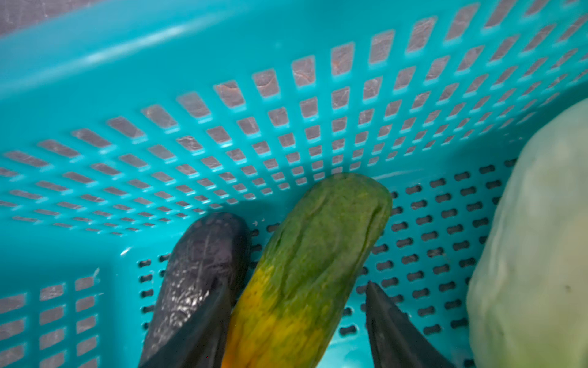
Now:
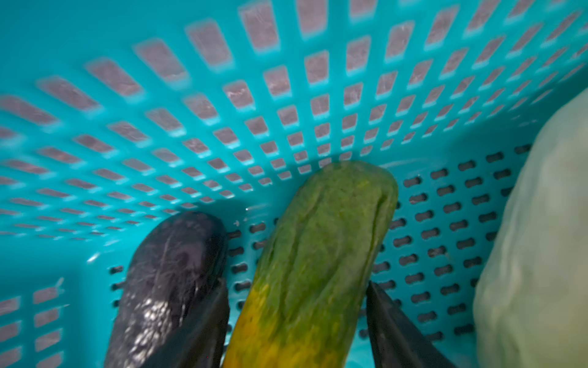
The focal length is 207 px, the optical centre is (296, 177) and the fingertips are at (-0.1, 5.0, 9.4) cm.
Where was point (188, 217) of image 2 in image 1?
[217, 216]
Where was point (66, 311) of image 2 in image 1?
[101, 299]
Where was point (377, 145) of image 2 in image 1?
[383, 156]
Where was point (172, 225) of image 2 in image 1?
[205, 224]
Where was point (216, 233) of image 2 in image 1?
[242, 231]
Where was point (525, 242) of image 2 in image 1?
[510, 243]
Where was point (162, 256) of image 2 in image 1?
[203, 250]
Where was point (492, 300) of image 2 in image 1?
[483, 293]
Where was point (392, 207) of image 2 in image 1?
[386, 217]
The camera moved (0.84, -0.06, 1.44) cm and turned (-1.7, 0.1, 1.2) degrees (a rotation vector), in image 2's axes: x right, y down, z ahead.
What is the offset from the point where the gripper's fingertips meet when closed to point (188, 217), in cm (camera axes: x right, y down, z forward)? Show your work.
In image 1: (217, 216)
Lens distortion: small
Without the rotation = (217, 216) rotated by (1.7, -0.1, -1.2) degrees = (218, 211)
Parallax in x = 218 - 188 = 30 px
Pixels from centre = 218 - 296 = -78 px
Depth = (focal length * move right - pixels from centre * move ahead) / parallax = (207 * 0.84 - (-78) * 1.44) / 30 = (173.88 - (-112.32)) / 30 = 286.2 / 30 = 9.5 cm
Right of the camera = (x - centre x) * depth / focal length = (188 - 296) * 9.5 / 207 = -5.0 cm
Down from the camera = (y - centre y) * depth / focal length = (217 - 177) * 9.5 / 207 = 1.8 cm
From the fingertips = (right, down, depth) - fingertips = (-5.0, 1.8, 9.5) - (-0.1, 5.0, 9.4) = (-4.9, -3.2, 0.1) cm
If I closed now, would that point be between the fingertips? no
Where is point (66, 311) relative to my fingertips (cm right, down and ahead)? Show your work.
In image 1: (101, 299)
Lens distortion: small
Without the rotation = (101, 299) rotated by (1.7, -0.1, -1.2) degrees = (106, 295)
Parallax in x = 106 - 66 = 40 px
Pixels from centre = 106 - 296 = -190 px
Depth = (focal length * move right - pixels from centre * move ahead) / parallax = (207 * 0.84 - (-190) * 1.44) / 40 = (173.88 - (-273.6)) / 40 = 447.48 / 40 = 11.2 cm
Right of the camera: about -12.5 cm
Down from the camera: about 6.8 cm
From the fingertips = (right, down, depth) - fingertips = (-12.5, 6.8, 11.2) - (-0.1, 5.0, 9.4) = (-12.4, 1.8, 1.8) cm
If I closed now, would that point be between the fingertips? no
